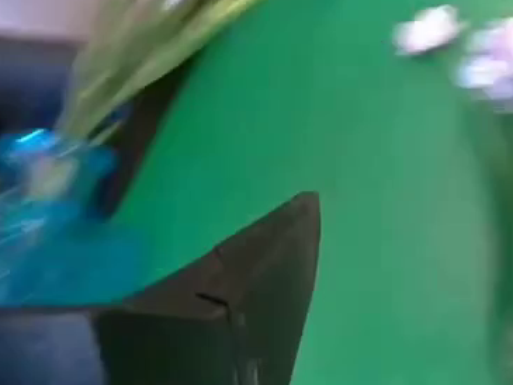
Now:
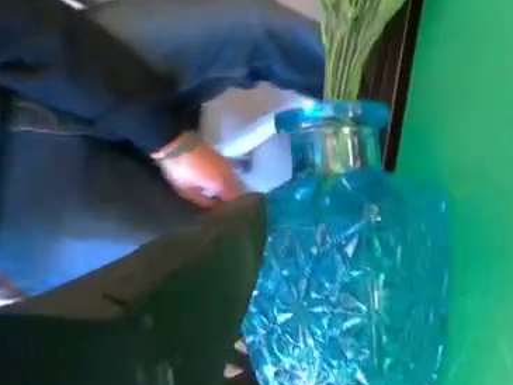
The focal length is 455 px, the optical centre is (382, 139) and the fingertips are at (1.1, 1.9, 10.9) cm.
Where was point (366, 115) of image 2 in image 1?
[90, 159]
